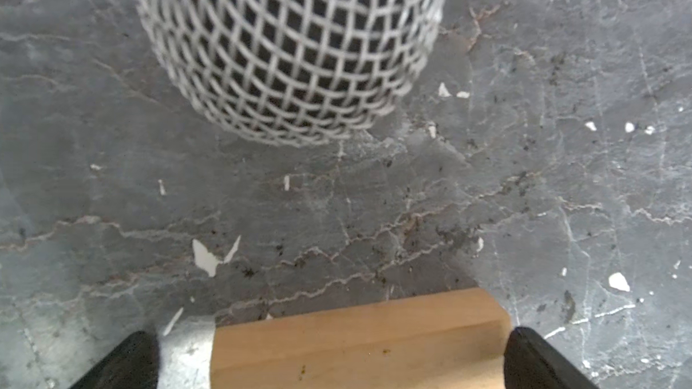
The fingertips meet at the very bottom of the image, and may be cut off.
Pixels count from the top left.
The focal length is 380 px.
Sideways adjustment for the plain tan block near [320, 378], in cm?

left by 0.2

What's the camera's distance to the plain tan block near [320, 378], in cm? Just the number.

9.1

